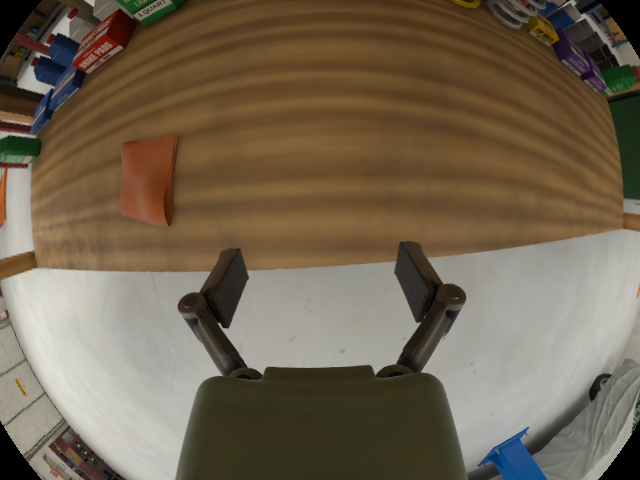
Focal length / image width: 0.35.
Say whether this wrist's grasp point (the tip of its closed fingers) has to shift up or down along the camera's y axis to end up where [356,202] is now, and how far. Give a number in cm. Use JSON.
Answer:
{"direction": "up", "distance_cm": 5.5}

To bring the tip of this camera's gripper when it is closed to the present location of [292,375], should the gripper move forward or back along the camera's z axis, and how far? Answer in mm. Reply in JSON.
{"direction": "back", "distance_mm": 81}

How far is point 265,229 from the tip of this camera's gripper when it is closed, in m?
0.13

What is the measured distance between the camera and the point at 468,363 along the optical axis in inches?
23.35

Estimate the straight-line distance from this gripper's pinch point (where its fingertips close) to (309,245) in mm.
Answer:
116

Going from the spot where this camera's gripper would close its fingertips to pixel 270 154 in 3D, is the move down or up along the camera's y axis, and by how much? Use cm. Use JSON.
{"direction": "up", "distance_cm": 11.0}

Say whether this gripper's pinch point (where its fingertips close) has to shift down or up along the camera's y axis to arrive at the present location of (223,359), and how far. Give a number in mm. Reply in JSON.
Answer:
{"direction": "down", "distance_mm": 32}

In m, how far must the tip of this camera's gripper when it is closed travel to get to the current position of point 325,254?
0.12

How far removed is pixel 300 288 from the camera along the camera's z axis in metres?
0.55

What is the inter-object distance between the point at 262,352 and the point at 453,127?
2.275 ft

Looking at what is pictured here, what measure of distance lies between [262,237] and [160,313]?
623 mm

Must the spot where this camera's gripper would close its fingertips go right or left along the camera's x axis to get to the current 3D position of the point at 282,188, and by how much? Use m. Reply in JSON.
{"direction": "left", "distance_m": 0.042}

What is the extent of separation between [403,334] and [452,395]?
45.4cm

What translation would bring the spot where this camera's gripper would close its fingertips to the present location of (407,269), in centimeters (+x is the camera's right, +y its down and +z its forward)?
(4.9, 0.4, -1.9)

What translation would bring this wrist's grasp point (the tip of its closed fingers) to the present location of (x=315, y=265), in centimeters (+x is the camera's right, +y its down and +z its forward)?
(-0.5, 1.7, 11.9)

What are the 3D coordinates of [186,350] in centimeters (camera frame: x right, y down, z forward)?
(-45.8, 37.9, 59.8)

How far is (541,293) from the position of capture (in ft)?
1.81

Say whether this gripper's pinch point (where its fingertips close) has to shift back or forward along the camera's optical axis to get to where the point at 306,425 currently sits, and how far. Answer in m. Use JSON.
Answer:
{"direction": "back", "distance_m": 0.098}

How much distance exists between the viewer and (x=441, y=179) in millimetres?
236

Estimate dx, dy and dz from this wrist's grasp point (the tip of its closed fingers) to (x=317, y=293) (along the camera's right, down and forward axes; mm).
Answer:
(-7, 124, 418)
